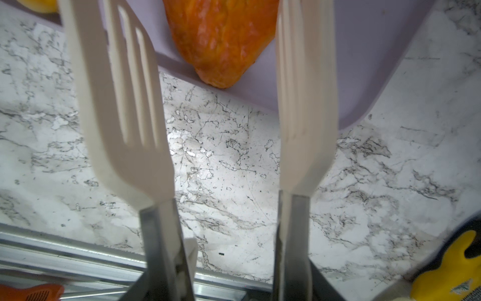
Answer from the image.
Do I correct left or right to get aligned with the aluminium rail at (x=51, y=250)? left
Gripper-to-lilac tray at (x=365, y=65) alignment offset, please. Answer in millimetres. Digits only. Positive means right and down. (+104, -81)
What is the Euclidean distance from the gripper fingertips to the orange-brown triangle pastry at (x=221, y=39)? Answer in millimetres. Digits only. 104
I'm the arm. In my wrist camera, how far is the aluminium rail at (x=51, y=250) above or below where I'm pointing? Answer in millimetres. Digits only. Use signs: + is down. +79
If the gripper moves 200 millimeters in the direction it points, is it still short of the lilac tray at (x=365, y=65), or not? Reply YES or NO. NO
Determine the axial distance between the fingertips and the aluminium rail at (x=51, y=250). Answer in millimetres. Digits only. 46
